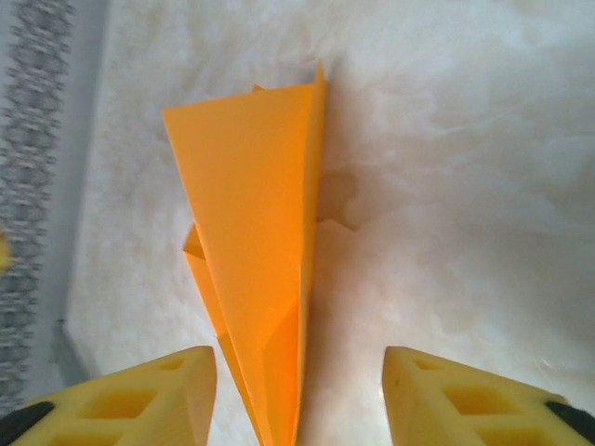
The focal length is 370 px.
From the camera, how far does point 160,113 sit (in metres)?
0.343

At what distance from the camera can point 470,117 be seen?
126 mm

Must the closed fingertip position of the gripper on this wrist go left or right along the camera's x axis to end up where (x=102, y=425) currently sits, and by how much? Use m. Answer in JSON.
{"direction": "left", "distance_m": 0.032}

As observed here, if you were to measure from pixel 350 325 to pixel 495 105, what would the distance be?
0.101 metres

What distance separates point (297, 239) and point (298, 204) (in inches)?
0.58

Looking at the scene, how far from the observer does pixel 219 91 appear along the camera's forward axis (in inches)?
10.25

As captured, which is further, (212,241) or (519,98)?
(212,241)

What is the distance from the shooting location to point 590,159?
10.0 centimetres

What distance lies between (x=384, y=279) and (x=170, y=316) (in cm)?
20.6

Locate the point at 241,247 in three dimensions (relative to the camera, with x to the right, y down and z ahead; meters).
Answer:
(-0.024, 0.009, 0.154)

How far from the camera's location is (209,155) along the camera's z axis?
150 mm

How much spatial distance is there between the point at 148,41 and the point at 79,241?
324 mm

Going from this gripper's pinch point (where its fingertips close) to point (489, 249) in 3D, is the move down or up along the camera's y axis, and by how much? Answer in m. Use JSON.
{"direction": "up", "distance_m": 0.028}

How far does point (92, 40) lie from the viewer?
59.2 centimetres

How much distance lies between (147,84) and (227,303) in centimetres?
31.5

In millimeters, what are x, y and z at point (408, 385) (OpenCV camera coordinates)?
(23, 33, 75)

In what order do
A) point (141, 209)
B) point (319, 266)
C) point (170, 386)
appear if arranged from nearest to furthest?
point (170, 386), point (319, 266), point (141, 209)

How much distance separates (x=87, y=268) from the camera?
504mm

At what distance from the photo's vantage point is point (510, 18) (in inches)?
4.67

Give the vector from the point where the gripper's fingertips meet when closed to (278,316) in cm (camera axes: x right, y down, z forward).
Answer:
(-0.9, 0.3, 6.4)

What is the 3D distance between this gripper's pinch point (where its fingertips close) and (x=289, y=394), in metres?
0.076

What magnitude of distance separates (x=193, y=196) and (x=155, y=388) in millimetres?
93

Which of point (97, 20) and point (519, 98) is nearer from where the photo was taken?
point (519, 98)

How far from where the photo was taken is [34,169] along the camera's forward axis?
1.880 ft

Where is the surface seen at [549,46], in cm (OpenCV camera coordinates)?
(7.6, -5.5, 11.0)

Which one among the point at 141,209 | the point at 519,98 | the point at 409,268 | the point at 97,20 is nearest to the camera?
the point at 519,98
